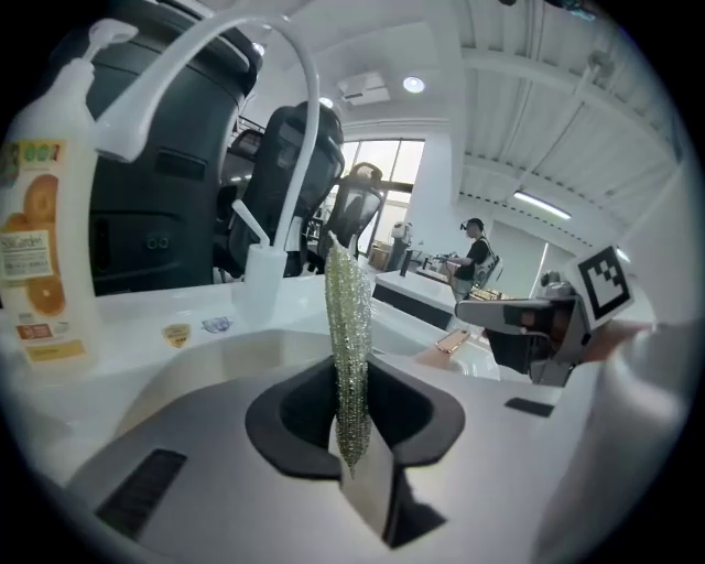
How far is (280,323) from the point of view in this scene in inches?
9.84

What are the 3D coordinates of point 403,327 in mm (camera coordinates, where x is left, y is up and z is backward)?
(-115, -109, -343)

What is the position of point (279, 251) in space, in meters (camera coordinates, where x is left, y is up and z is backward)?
(0.105, 0.038, -0.232)

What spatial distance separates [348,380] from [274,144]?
661 millimetres

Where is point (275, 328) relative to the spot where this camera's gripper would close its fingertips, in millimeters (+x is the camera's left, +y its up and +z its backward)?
(120, -24, -122)

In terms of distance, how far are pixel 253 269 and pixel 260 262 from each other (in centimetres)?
1.3

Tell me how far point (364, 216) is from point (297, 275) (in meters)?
0.727

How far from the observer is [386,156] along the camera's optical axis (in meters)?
4.575

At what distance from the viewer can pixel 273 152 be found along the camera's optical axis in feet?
1.495

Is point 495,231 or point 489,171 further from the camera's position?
point 495,231

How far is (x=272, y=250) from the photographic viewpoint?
223mm

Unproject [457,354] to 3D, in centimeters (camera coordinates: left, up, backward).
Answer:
(-20.4, -14.7, -26.9)

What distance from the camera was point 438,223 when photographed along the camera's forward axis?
3.971 m

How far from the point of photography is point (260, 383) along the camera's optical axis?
0.062m

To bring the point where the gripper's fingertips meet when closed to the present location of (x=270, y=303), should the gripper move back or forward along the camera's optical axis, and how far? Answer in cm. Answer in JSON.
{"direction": "forward", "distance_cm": 13.1}

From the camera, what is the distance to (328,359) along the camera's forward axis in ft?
0.296

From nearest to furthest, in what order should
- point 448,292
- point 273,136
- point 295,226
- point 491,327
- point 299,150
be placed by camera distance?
1. point 491,327
2. point 273,136
3. point 299,150
4. point 295,226
5. point 448,292

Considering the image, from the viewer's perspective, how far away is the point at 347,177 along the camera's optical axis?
36.90 inches

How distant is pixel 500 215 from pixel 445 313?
4.551 m

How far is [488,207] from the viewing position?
3.358 m

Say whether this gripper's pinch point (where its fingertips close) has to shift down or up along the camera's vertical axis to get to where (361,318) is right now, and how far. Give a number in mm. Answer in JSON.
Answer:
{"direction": "up", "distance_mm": 30}

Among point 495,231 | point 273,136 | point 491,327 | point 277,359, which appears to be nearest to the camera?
point 491,327

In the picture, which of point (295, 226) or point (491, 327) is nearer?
point (491, 327)

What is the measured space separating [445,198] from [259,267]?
4.935m

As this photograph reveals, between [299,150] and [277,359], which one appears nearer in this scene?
[277,359]

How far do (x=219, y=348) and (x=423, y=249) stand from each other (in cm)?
460.8

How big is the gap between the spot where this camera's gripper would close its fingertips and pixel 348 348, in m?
0.029
